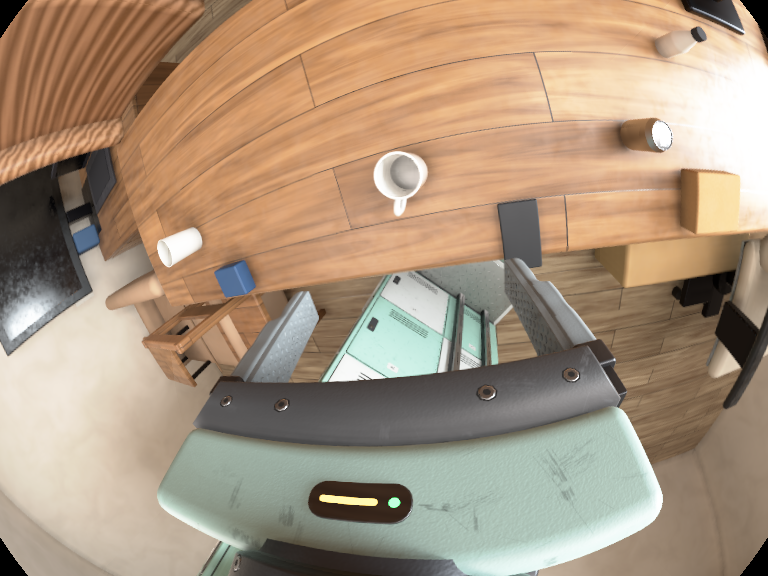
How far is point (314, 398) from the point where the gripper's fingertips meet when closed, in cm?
9.6

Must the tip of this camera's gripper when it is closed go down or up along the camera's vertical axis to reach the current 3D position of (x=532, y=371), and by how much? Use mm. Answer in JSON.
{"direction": "down", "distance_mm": 18}

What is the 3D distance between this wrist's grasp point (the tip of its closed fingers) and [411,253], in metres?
0.43

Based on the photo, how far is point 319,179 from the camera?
55.0 centimetres

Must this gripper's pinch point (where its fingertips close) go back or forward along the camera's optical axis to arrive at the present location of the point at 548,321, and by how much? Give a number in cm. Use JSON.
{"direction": "back", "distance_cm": 6.5}

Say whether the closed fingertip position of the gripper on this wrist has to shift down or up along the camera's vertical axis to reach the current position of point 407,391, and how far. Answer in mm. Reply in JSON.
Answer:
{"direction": "down", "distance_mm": 22}

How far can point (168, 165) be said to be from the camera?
2.108 feet

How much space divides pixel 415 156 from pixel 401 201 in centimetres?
9.4

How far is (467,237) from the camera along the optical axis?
52.3cm

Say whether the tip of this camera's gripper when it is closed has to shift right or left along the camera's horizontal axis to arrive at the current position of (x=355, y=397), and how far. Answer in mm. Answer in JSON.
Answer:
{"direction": "left", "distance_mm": 19}

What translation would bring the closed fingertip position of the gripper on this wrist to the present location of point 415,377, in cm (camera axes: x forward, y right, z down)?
(-8.8, -0.4, 2.0)

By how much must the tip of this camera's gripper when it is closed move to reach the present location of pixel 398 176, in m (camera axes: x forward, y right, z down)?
(0.347, 0.016, -0.215)

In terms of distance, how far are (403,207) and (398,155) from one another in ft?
0.32

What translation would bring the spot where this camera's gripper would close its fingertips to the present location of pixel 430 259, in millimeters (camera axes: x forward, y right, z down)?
(415, 85, -61)

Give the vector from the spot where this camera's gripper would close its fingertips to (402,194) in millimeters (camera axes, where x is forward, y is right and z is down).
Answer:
(307, 20, -164)

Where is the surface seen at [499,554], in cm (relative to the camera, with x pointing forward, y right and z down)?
(2.4, 1.7, 3.9)

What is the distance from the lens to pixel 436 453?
1.74 inches

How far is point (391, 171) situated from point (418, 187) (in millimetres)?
109

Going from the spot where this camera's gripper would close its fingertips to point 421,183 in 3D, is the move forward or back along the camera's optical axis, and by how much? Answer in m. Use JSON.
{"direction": "forward", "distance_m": 0.271}

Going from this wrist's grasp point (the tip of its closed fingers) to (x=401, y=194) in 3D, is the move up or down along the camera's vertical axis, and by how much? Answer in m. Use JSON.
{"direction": "up", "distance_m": 0.164}
